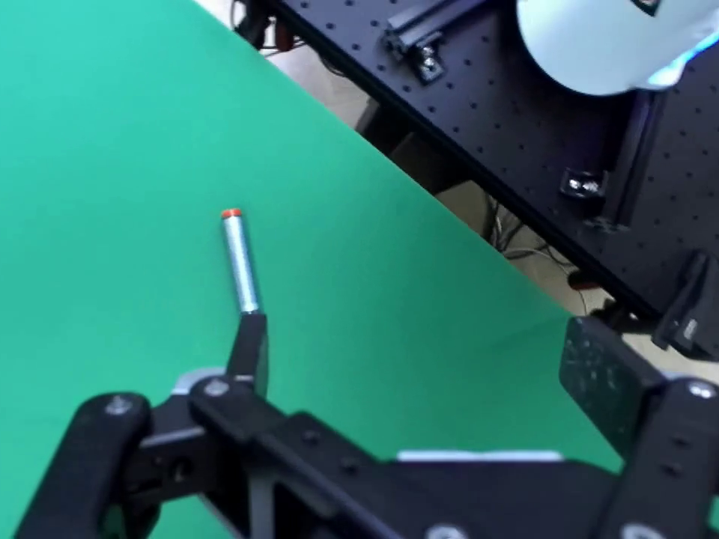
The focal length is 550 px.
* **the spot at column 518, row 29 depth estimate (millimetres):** 551
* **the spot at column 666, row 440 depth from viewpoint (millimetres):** 96
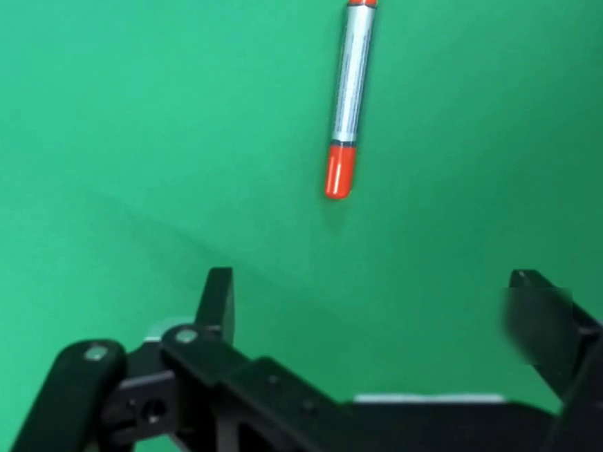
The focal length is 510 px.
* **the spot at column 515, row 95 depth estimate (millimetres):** 339
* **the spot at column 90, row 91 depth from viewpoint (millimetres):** 353
